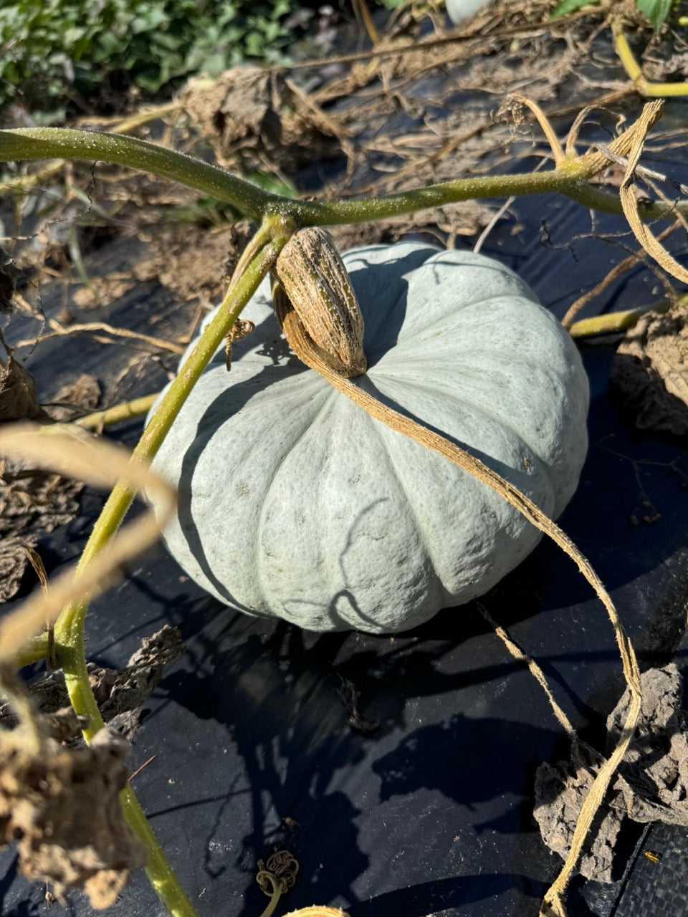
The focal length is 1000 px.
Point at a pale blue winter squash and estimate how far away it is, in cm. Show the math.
Position in the image: (362, 477)
Endpoints: (186, 569), (564, 330)
Apparent span = sqrt((564 - 186)**2 + (569 - 330)**2) = 447 px
Real span ~ 27.0 cm
Depth = focal length * real span / apparent span = 1000 * 27.0 / 447 = 60.4 cm
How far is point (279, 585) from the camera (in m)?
0.601
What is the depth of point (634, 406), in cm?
73.9
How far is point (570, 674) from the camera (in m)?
0.625
